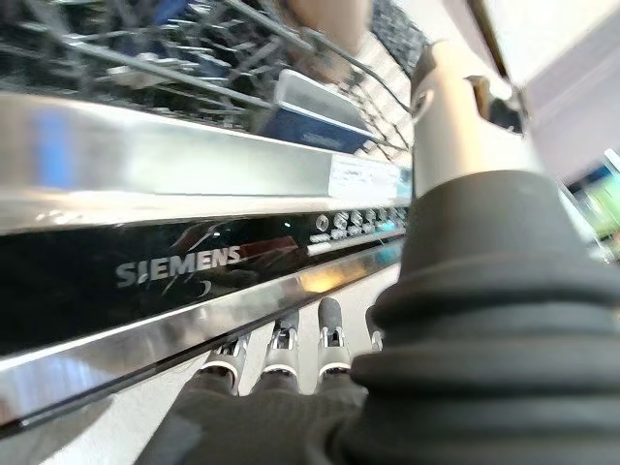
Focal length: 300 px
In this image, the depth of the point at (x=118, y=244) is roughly 86 mm.
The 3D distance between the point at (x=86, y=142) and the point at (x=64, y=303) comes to 46 mm.
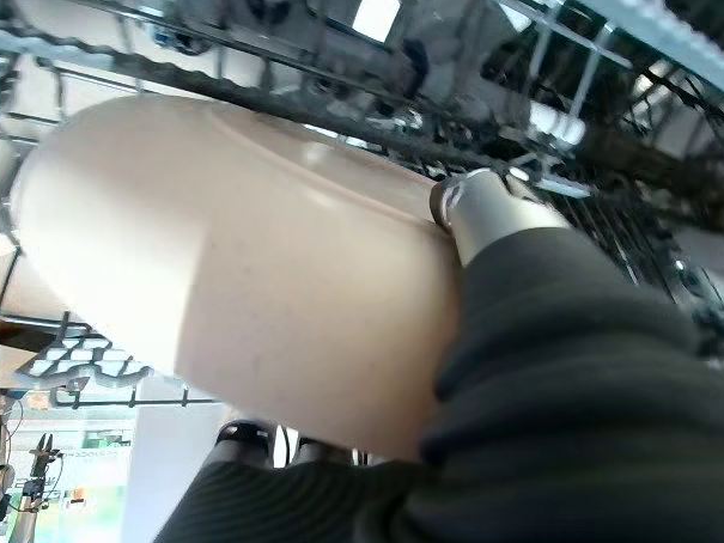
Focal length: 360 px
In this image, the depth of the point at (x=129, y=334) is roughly 83 mm.
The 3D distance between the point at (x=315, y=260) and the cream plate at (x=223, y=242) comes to 20 mm.
